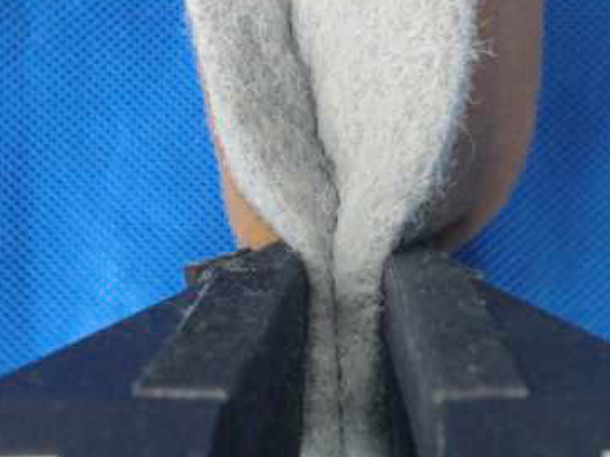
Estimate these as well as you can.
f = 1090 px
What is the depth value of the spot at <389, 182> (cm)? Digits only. 14.4
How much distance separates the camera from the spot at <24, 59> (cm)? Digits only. 19.2
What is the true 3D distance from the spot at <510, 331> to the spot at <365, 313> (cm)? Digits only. 4.6
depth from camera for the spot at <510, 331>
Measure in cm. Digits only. 10.1
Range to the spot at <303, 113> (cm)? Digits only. 15.4
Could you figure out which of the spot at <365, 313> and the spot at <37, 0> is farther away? spot at <37, 0>
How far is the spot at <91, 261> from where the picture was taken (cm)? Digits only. 18.7
